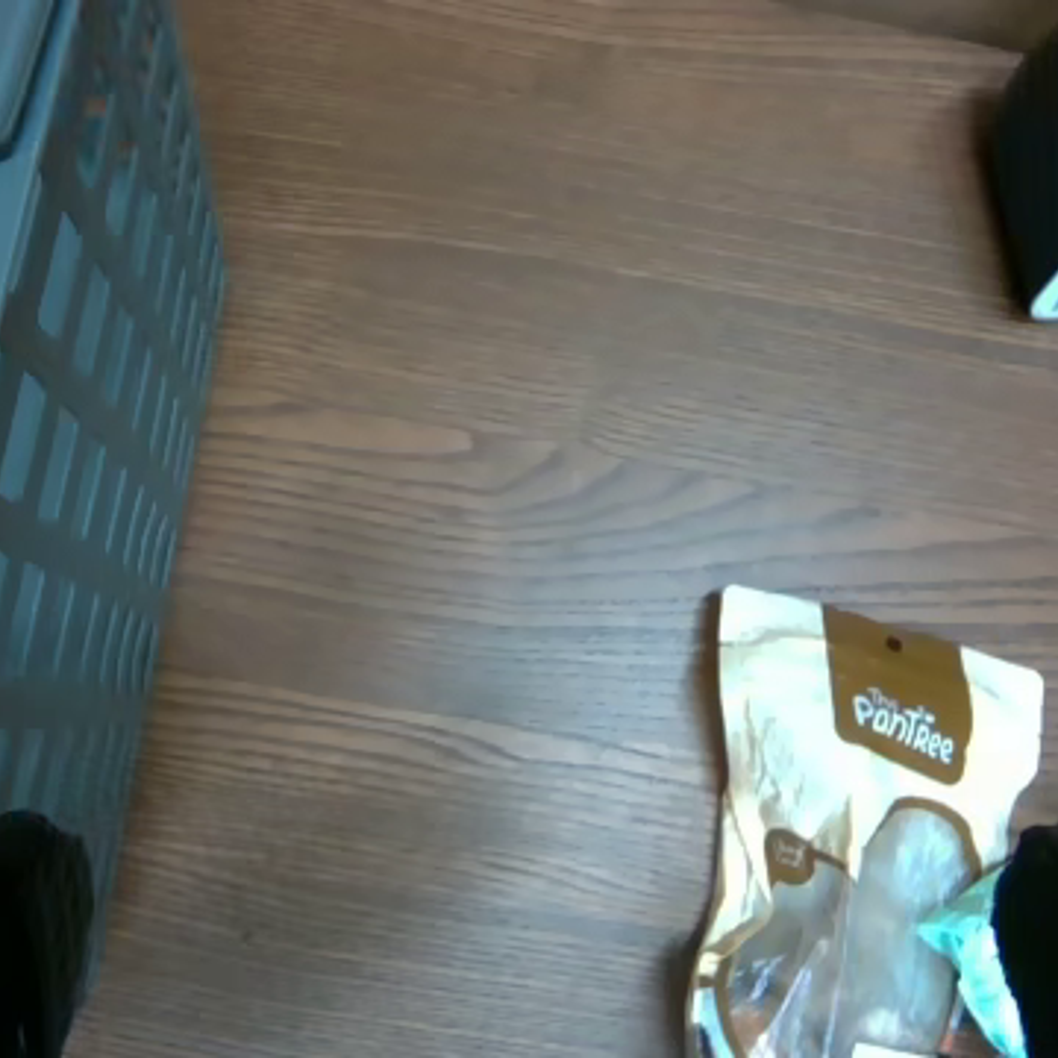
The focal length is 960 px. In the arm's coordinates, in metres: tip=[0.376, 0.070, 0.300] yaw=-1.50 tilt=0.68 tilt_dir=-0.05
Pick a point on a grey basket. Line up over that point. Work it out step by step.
Grey basket: pixel (4, 221)
Spot straight below the gripper: (453, 776)
Error right in the image ≈ -0.086 m
Error up in the image ≈ 0.099 m
Image right, in the arm's axes = (cos(yaw), sin(yaw)) = (cos(-1.50), sin(-1.50)) = (0.071, -0.997)
Image up, in the arm's axes = (-sin(yaw), cos(yaw)) = (0.997, 0.071)
Move = error right × image right + error up × image up = -0.086 × (0.071, -0.997) + 0.099 × (0.997, 0.071) = (0.093, 0.093) m
Goal = tip + move = (0.376, 0.070) + (0.093, 0.093) = (0.469, 0.163) m
Distance to move = √(0.093² + 0.093²) = 0.132 m
Lined up to begin with (within 0.02 m)? 0.132 ≥ 0.02, so no
